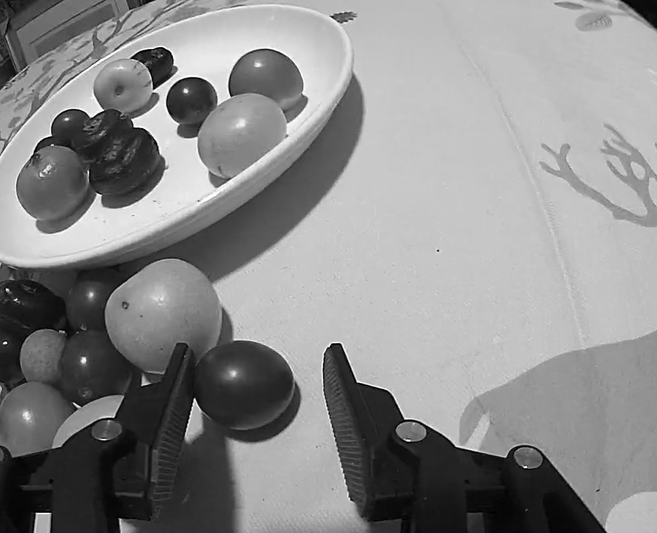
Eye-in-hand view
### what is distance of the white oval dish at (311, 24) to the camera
approximately 22.8 cm

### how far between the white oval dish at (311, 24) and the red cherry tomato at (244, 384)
approximately 22.5 cm

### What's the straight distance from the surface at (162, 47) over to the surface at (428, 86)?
approximately 20.5 cm

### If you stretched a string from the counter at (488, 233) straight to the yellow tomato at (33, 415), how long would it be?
approximately 18.0 cm

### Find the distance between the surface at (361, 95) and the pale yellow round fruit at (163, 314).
approximately 16.7 cm

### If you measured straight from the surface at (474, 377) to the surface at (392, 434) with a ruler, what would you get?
approximately 5.1 cm

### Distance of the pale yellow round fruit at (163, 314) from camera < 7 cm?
nope

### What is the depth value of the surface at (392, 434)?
approximately 8.2 cm

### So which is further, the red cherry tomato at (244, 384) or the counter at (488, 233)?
the counter

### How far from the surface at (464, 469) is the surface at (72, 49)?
approximately 67.3 cm

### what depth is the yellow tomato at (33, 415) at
approximately 10.3 cm

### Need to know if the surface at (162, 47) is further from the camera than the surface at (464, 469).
yep

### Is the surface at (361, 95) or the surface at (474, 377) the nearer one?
the surface at (474, 377)

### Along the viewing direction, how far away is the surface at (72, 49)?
approximately 45.6 cm

